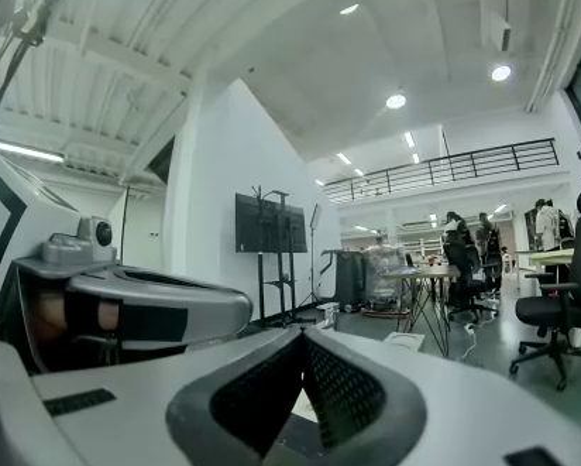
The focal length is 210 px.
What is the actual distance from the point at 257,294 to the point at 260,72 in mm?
4769

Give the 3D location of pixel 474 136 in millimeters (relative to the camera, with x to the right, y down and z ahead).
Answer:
(5002, -2629, 4320)

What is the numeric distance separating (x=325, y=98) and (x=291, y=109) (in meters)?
1.010

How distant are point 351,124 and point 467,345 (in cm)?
636.8

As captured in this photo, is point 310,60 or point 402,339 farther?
point 310,60

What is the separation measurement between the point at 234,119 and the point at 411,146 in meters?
6.623

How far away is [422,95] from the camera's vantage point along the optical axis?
15.014ft

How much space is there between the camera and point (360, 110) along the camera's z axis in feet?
17.836

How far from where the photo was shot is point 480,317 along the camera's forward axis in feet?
6.319

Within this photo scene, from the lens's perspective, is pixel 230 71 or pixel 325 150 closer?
pixel 230 71

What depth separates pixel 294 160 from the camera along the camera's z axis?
3551 mm

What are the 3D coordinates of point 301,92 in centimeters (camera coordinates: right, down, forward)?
(23.3, -361.1, 486.0)

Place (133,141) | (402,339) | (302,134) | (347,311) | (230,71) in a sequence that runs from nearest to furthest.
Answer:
(402,339)
(230,71)
(133,141)
(347,311)
(302,134)

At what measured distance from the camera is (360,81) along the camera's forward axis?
14.558 ft

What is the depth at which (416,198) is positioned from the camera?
4.901m

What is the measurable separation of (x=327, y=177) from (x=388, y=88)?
3615mm

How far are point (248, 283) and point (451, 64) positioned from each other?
6.438m

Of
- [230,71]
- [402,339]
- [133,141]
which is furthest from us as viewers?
[133,141]

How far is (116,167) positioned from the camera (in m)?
2.839

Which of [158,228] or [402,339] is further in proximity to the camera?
[158,228]

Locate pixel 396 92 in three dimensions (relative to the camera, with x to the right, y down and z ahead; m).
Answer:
(2.816, -3.768, 4.655)

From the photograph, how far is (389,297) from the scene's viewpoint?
272.5 centimetres

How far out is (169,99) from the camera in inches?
65.50
